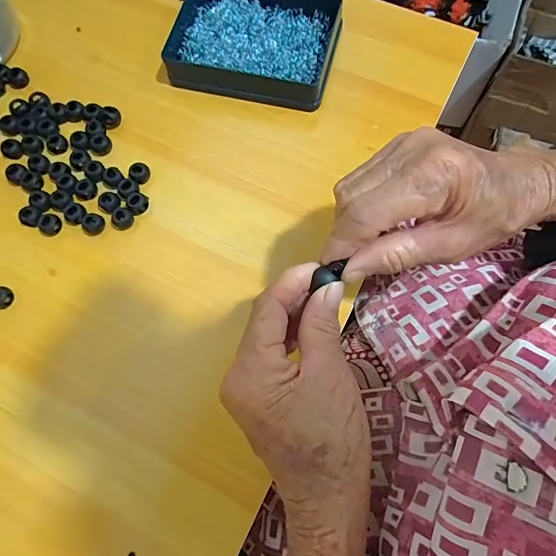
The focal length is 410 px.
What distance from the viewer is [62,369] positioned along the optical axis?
0.321m

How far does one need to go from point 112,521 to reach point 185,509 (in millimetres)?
50

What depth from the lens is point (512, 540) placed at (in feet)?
0.566

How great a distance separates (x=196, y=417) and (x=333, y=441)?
14.2 centimetres

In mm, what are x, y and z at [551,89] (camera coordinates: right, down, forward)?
(446, -307, 651)

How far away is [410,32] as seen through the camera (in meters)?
0.384

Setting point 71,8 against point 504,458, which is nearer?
point 504,458

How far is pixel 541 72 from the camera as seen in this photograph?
2.088 ft

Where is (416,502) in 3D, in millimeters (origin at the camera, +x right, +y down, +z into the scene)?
(73, 118, 217)

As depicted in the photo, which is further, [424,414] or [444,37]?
[444,37]

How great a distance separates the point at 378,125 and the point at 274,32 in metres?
0.131

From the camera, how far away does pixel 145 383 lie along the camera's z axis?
1.036 ft

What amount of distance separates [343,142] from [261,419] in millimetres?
257

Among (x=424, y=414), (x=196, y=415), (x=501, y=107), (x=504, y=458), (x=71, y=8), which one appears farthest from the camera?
(x=501, y=107)

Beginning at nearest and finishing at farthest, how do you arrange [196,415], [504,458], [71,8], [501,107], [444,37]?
1. [504,458]
2. [196,415]
3. [444,37]
4. [71,8]
5. [501,107]

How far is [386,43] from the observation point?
15.13 inches

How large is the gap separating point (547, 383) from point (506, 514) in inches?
2.34

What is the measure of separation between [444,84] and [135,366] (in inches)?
14.17

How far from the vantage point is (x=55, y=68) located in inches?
15.86

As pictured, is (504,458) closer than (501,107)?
Yes

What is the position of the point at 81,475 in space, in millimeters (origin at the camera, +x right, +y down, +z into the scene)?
(-140, 140, 299)

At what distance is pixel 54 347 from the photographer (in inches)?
12.86

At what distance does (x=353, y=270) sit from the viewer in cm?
22.9
